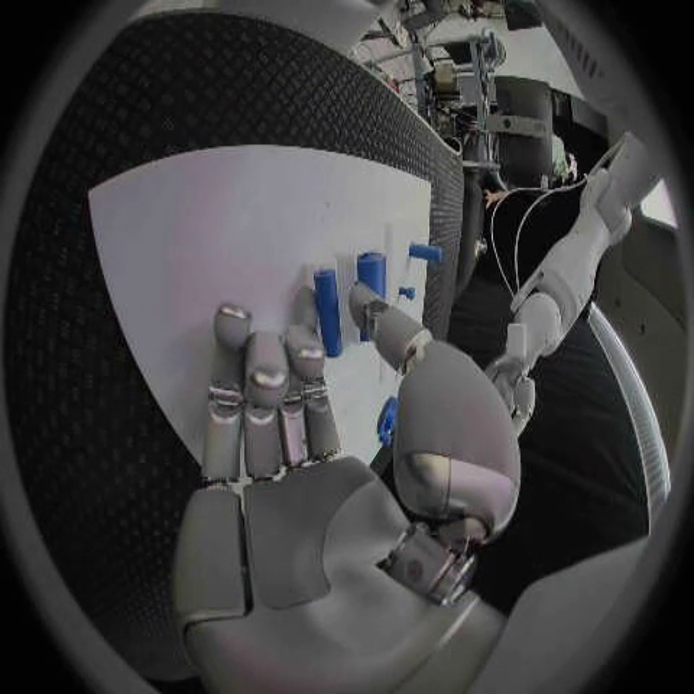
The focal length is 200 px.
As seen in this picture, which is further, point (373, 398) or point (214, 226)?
point (373, 398)

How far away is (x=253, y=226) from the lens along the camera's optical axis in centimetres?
9.9

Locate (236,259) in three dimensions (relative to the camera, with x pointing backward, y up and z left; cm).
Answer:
(-9.7, 3.9, 6.2)

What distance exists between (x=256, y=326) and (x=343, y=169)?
12.3cm

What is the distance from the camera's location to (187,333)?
3.32 inches

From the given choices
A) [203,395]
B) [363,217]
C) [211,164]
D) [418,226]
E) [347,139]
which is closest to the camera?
[211,164]

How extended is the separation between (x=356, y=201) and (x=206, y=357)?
0.509ft

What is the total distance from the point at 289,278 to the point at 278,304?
0.055ft

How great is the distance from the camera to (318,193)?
127 millimetres

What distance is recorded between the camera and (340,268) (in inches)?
6.39

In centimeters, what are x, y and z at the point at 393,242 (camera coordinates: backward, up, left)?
(-21.6, 9.9, -6.0)

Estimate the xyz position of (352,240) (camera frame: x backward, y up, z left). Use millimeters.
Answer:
(-165, 75, -7)

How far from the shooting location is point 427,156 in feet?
0.822

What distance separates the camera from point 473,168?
77.2cm

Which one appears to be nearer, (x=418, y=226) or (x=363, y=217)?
(x=363, y=217)

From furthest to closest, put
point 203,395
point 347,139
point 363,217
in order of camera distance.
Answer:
point 363,217, point 347,139, point 203,395

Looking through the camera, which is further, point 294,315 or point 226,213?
point 294,315

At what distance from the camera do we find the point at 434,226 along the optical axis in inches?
12.89

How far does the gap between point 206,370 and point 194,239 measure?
0.060 metres

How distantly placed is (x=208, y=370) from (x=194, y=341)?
0.71 inches

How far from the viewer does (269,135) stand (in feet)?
0.289

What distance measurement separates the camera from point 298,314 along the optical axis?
0.140 m

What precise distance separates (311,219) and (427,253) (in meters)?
0.161
